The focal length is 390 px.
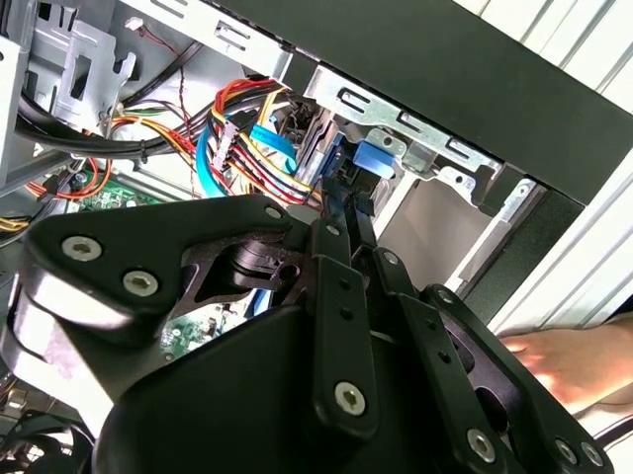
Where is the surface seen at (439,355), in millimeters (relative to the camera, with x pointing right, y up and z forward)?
(28, -27, 87)

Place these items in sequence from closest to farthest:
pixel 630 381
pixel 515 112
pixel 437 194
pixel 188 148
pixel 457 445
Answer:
pixel 457 445 < pixel 515 112 < pixel 188 148 < pixel 437 194 < pixel 630 381

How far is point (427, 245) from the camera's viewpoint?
0.27 metres

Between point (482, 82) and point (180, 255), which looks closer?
point (180, 255)

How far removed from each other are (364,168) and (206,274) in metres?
0.09

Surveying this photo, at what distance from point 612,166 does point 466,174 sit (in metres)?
0.06

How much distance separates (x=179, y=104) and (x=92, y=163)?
8.0 cm

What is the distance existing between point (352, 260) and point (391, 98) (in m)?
0.06

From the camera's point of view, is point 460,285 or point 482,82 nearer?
point 482,82

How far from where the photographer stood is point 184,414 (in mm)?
57

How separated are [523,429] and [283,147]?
0.17m

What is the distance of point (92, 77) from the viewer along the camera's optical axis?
0.24 meters

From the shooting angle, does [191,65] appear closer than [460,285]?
No

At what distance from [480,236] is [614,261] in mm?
310

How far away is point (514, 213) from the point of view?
16.9 cm

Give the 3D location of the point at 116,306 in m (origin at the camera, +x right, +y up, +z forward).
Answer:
(-0.032, -0.012, 0.063)

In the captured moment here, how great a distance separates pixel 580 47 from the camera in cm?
30.4

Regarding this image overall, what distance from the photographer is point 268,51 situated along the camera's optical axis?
0.14 m

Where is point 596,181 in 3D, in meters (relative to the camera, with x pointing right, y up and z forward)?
(0.115, 0.022, 0.158)

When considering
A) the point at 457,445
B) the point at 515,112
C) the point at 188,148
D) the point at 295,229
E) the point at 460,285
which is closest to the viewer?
the point at 457,445

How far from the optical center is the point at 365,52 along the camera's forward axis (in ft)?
0.45

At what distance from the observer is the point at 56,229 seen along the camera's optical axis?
7.0 cm

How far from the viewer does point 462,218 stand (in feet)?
0.77
